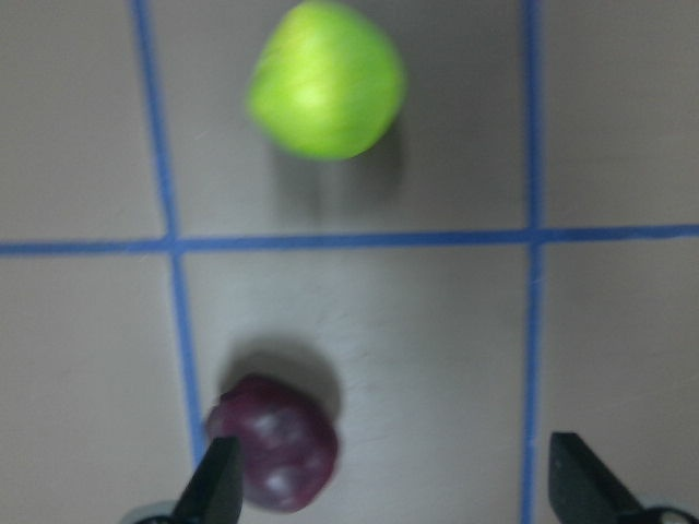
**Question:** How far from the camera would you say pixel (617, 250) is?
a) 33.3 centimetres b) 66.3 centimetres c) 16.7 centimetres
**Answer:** a

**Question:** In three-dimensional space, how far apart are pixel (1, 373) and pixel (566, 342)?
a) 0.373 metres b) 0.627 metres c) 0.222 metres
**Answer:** a

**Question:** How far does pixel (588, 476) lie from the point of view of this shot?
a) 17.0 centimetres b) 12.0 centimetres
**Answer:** b

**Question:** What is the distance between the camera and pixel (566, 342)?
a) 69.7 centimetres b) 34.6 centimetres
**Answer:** b

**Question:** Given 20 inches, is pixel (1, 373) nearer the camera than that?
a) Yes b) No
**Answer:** a

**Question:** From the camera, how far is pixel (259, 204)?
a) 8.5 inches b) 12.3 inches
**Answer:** b

